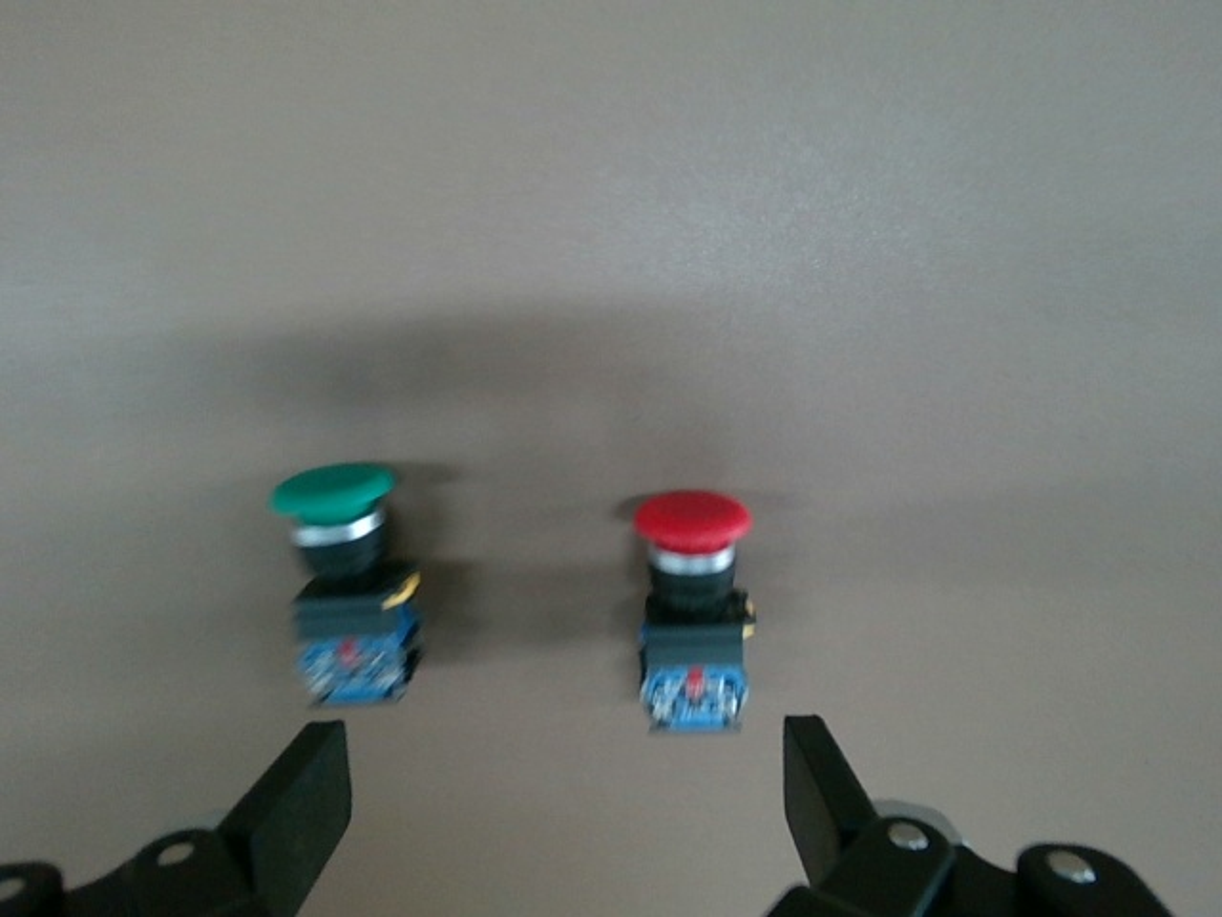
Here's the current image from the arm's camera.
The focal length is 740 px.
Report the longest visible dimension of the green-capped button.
3.8 centimeters.
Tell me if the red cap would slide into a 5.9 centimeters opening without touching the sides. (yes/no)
Yes.
